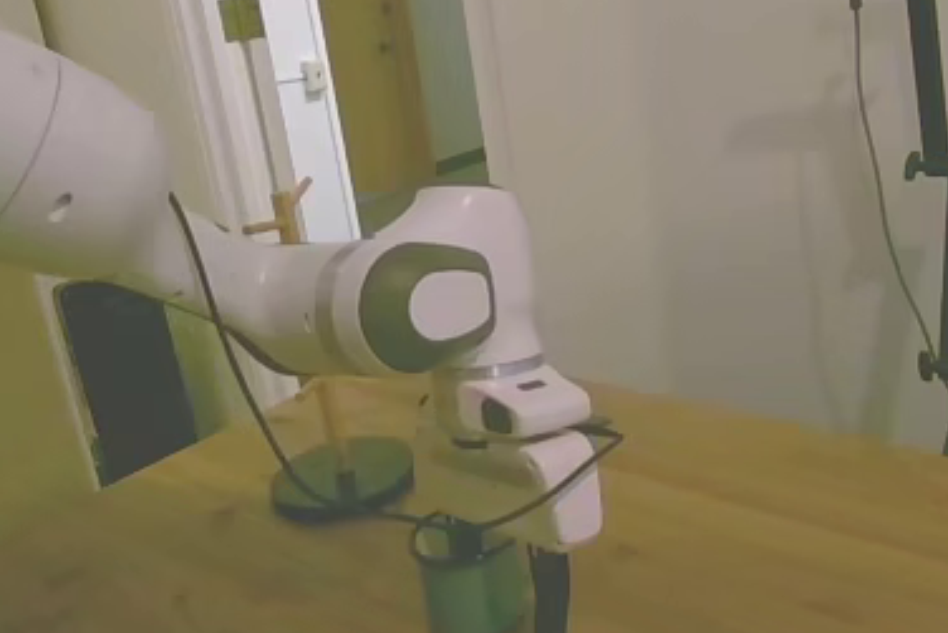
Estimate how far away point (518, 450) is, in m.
0.674
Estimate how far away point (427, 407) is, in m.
0.816
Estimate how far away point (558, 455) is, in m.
0.664
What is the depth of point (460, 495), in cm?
76.0
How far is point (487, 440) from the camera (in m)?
0.715
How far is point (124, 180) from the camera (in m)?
0.489
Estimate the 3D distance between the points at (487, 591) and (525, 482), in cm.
14.6
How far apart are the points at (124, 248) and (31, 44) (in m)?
0.108
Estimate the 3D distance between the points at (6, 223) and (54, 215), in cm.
2.0
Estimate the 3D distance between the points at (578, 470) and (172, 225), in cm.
30.8
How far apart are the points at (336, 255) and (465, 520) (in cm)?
24.9
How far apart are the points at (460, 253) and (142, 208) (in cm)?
21.8
